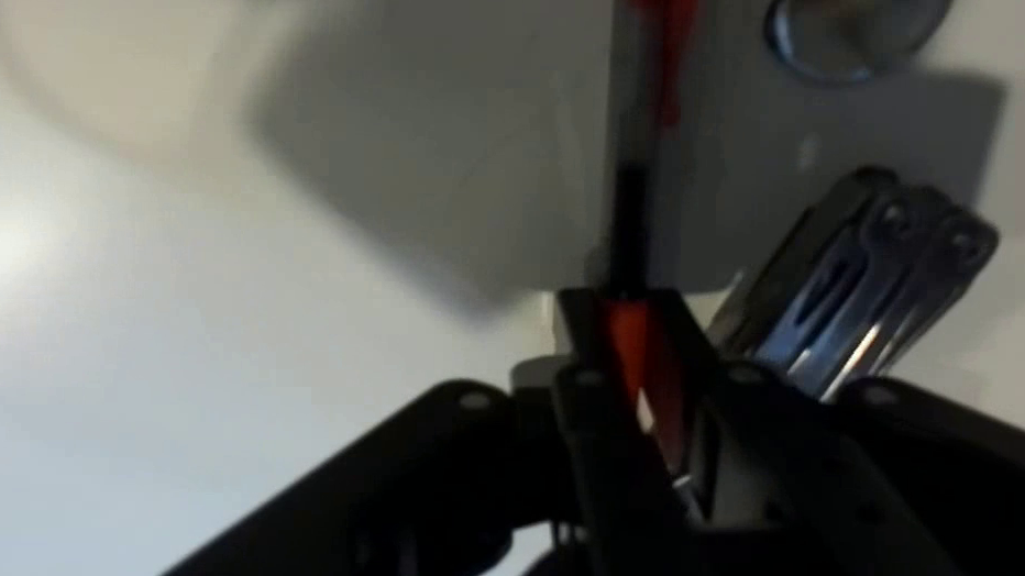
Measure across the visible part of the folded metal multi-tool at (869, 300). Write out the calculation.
Physical size ≈ 3.3 cm
Endpoints: (793, 228), (914, 342)
Size in pixels = √((914 − 793)² + (342 − 228)²) = 166 px
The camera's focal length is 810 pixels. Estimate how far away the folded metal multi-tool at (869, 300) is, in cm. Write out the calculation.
Depth = focal length × physical size / size in pixels = 810 × 3.3 / 166 = 16.1 cm
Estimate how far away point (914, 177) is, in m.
0.168
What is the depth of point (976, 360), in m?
0.188
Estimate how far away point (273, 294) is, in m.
0.180
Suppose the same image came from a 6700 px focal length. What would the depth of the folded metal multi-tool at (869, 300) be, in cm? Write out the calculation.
Depth = focal length × physical size / size in pixels = 6700 × 3.3 / 166 = 133.2 cm
